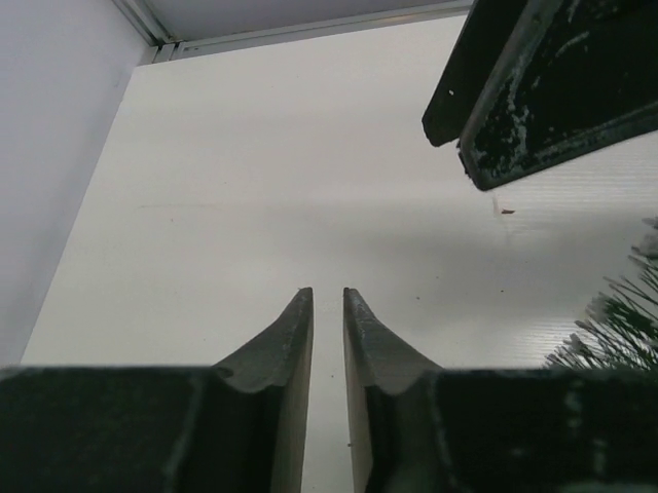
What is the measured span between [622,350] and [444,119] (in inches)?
8.91

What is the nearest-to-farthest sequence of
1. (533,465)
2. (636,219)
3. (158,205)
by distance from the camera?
(533,465) → (636,219) → (158,205)

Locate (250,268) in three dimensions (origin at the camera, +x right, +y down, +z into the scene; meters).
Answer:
(-0.077, 0.018, 0.379)

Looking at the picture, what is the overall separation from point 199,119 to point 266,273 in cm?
22.7

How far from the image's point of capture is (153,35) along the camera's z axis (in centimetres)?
58.9

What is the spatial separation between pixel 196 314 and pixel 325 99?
0.260 metres

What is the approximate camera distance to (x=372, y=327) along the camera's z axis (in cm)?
10.5

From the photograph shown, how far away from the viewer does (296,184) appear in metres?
0.400

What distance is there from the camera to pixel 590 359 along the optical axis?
0.899ft

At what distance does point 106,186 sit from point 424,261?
1.266ft

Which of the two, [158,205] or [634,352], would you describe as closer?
[634,352]

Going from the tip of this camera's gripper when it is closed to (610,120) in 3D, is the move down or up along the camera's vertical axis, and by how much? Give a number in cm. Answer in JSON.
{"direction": "up", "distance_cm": 4.4}

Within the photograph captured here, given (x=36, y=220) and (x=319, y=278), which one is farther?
(x=36, y=220)

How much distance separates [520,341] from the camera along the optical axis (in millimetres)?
291

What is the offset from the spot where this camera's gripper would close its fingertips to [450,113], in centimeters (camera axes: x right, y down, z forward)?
(4.8, -7.0, 0.5)

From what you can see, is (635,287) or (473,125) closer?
(473,125)

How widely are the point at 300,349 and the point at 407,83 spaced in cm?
38.1

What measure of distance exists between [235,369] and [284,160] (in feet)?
1.180

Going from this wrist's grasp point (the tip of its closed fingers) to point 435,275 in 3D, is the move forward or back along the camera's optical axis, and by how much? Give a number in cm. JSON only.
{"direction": "forward", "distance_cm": 17.7}

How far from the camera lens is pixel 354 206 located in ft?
1.221

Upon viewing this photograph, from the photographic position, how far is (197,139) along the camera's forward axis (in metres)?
0.464

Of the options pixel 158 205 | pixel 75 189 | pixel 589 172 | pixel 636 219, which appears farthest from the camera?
pixel 75 189

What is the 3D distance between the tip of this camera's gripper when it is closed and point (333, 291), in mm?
198

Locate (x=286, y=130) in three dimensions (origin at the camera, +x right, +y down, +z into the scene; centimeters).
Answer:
(-5.0, -12.7, 43.1)

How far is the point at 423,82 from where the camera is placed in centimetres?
40.4

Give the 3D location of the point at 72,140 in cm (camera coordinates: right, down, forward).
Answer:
(-31.6, -13.3, 48.3)

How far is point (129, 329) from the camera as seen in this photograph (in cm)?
39.2
